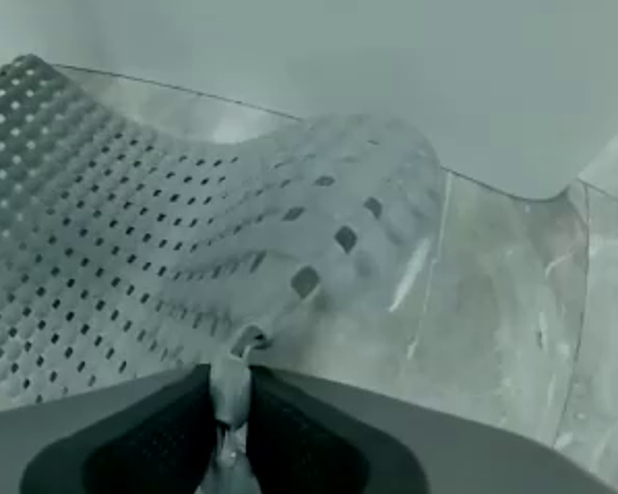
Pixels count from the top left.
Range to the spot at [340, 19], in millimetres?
231 mm
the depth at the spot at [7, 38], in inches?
16.4 in
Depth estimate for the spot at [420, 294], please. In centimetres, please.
28.2 cm
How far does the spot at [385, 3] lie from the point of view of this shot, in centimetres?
20.6 cm
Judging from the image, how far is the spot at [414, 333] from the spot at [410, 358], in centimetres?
2.1 cm
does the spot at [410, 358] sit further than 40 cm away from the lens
no
